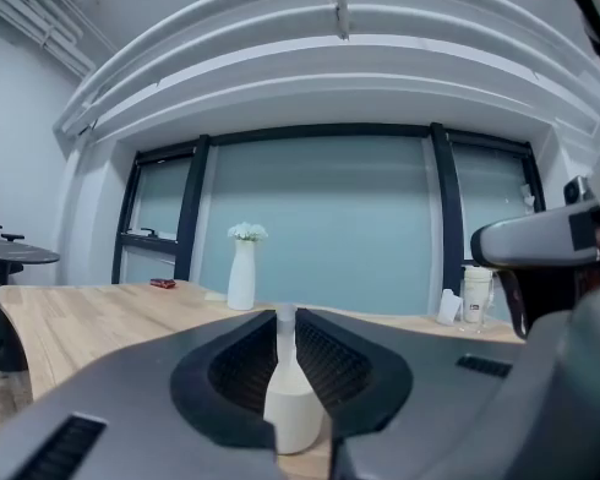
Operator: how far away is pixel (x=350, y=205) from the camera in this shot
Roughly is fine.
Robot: From where the picture was taken, pixel (x=350, y=205) is about 1051 millimeters away.
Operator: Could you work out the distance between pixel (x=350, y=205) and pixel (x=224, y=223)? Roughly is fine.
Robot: Going straight from pixel (x=350, y=205) to pixel (x=224, y=223) covers 822 millimeters.
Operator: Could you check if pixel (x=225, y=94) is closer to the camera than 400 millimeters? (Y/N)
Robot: N.
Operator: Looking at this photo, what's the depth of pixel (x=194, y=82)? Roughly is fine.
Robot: The camera sees pixel (x=194, y=82) at a depth of 826 millimeters.
